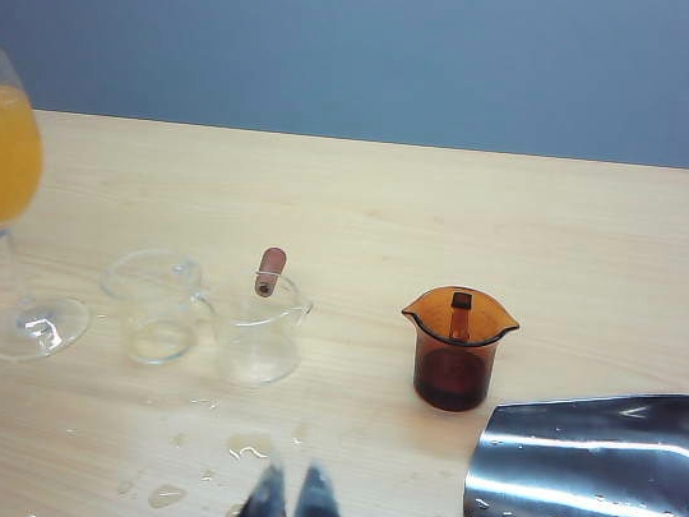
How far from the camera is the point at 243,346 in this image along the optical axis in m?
0.429

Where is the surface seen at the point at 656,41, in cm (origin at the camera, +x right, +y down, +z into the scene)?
(35.1, -24.4, 65.0)

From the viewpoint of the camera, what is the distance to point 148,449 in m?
0.352

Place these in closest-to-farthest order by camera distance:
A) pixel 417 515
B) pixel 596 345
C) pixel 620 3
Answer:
pixel 417 515 < pixel 596 345 < pixel 620 3

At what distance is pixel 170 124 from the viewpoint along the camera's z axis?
809 mm

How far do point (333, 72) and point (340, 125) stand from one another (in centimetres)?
7.1

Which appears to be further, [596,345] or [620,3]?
[620,3]

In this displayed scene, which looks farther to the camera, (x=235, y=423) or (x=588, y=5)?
(x=588, y=5)

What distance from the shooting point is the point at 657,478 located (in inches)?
12.06

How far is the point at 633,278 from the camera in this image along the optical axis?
0.505 m

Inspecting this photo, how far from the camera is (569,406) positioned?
0.341 metres

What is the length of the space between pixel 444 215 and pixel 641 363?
0.242 m

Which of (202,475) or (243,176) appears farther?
(243,176)

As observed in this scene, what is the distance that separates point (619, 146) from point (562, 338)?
1.267ft

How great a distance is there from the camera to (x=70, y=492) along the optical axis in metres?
0.328

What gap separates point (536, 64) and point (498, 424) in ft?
1.637

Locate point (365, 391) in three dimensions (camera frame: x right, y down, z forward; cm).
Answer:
(1.4, 8.9, 39.1)

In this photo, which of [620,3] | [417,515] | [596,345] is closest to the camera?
[417,515]

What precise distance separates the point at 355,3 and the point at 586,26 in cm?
26.8

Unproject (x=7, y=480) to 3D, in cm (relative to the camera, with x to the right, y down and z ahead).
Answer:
(-19.2, 12.6, 33.3)

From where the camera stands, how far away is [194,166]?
691 mm

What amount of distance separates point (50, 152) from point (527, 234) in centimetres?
57.7

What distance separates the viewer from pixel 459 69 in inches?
28.02
